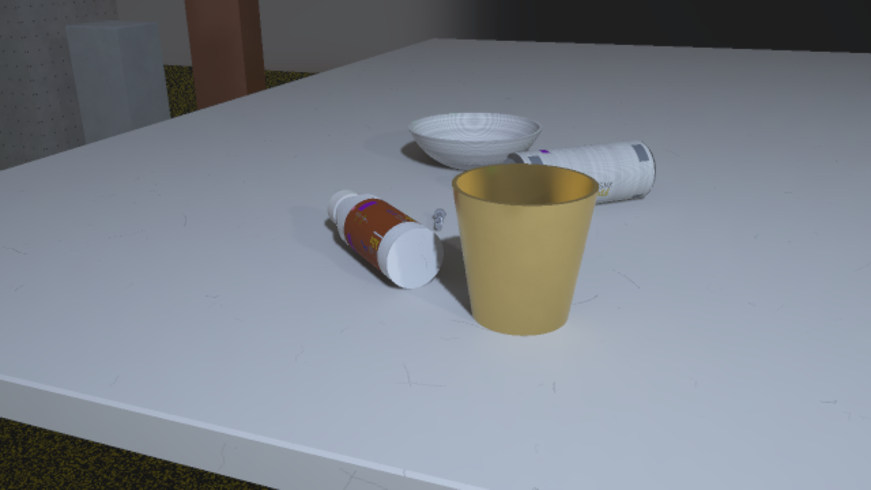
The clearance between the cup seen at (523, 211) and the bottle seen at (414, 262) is 3.4 cm.
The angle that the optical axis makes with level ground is 21°.
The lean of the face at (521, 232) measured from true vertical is 9°.
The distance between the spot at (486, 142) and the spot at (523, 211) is 34.1 cm.
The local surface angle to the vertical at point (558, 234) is 9°.
